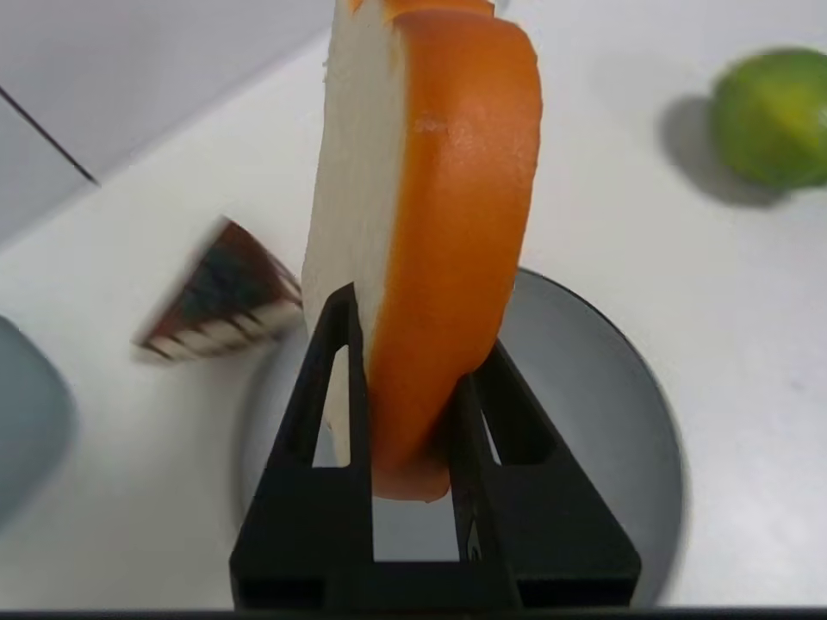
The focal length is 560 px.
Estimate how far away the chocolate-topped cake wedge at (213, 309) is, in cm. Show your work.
Real size ≈ 5.9 cm
Edge pixels: (181, 286), (260, 343)
Size in pixels = √((260 - 181)² + (343 - 286)²) = 97 px
Depth = focal length × real size / size in pixels = 560 × 5.9 / 97 = 34.1 cm
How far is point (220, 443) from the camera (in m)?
0.332
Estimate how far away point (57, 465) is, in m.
0.344
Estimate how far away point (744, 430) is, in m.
0.282
